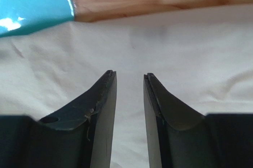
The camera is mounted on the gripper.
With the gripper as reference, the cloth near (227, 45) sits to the right.
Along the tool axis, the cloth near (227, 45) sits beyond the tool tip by 1.6 inches.
